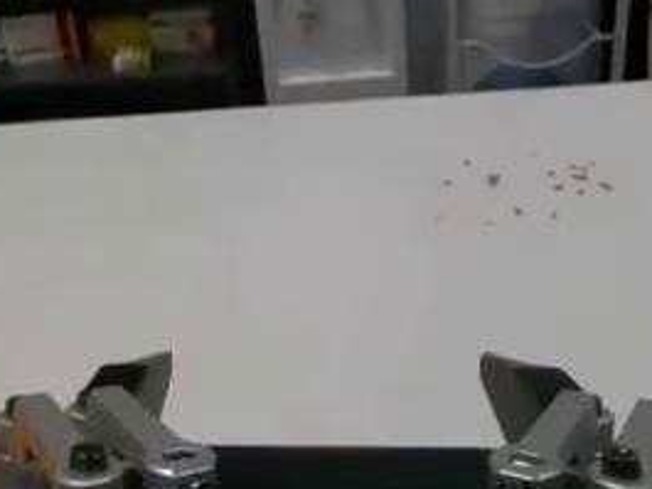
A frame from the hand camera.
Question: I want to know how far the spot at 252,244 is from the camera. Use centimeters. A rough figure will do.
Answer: 49 cm

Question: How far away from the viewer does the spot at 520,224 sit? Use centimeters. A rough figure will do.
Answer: 48 cm

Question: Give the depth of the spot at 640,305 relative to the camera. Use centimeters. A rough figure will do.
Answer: 41 cm

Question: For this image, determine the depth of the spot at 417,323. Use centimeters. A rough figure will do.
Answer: 41 cm

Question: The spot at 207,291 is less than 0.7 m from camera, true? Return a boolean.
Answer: true

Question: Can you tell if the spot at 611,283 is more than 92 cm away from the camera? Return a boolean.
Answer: false

